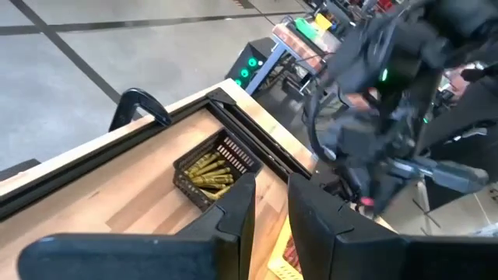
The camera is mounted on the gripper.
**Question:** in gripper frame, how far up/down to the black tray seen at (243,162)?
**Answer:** 15.8cm down

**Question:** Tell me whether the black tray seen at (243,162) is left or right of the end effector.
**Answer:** left

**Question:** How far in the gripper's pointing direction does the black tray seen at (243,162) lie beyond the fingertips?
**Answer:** 36.7cm

